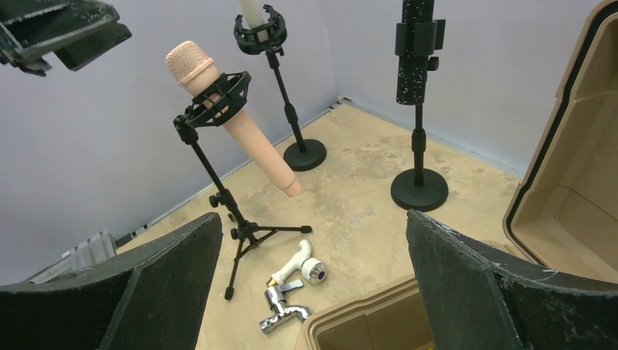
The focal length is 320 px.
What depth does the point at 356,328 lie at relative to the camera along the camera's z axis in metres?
0.338

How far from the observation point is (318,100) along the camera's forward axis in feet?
3.164

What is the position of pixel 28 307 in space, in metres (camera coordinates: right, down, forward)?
(-0.048, 0.021, 0.053)

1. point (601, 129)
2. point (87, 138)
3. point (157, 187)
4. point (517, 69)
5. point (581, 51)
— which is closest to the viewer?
point (581, 51)

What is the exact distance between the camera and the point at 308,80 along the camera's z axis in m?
0.912

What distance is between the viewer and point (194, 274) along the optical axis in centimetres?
11.5

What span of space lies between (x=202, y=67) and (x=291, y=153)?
45.5 cm

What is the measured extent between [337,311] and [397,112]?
2.006ft

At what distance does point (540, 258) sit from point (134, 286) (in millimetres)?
343

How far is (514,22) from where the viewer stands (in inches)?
19.24

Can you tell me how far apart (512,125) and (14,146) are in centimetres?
92.5

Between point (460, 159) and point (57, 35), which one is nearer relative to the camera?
point (57, 35)

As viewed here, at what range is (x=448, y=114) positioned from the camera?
0.693 m

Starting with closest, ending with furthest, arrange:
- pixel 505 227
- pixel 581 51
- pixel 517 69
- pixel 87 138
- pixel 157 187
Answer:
pixel 581 51 < pixel 505 227 < pixel 517 69 < pixel 87 138 < pixel 157 187

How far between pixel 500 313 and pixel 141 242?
78.4 centimetres

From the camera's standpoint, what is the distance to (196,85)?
357 millimetres

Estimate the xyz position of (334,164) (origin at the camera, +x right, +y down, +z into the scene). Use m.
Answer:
(0.046, -0.035, 0.754)

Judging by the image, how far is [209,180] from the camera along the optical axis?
85.5 cm

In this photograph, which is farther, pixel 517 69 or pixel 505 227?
pixel 517 69

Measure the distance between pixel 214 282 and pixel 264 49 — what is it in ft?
1.512

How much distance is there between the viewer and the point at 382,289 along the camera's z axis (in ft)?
1.076

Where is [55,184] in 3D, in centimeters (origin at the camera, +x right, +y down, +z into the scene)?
(-53.5, 1.1, 64.3)

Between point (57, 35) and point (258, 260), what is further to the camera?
point (258, 260)
